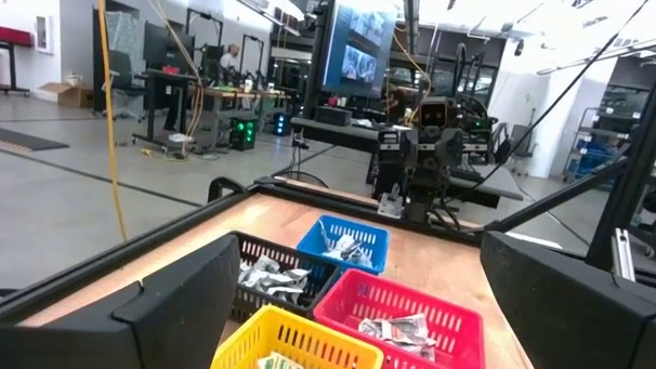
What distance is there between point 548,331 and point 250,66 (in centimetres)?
507.4

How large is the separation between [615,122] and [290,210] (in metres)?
5.49

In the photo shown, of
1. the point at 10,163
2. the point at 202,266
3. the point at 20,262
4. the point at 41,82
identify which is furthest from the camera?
the point at 41,82

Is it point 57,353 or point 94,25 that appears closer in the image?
point 57,353

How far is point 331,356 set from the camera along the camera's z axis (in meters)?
0.30

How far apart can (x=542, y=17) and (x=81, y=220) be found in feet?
17.21

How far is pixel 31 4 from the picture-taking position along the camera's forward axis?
4.49 meters

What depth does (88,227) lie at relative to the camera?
2.05 m

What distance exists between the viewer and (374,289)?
406 millimetres

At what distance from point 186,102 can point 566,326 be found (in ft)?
15.19

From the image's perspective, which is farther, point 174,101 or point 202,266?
point 174,101

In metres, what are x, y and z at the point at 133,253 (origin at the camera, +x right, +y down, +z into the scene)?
(-0.248, 0.089, 0.444)

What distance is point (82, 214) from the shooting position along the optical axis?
219.7 cm

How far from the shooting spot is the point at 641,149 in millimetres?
627

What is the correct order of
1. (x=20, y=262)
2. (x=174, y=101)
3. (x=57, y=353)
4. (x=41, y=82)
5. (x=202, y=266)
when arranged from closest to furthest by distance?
(x=57, y=353)
(x=202, y=266)
(x=20, y=262)
(x=174, y=101)
(x=41, y=82)

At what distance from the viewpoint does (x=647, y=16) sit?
409.1cm

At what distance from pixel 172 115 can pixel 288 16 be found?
2.01 m

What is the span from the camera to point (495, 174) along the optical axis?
1.23 meters

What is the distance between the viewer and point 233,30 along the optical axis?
4657mm

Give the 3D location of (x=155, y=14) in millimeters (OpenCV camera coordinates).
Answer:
(-2249, -2213, 4506)

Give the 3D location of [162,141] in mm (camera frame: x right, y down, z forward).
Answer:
(-1886, -494, 3973)

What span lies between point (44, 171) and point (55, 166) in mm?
152

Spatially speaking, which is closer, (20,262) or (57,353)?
(57,353)
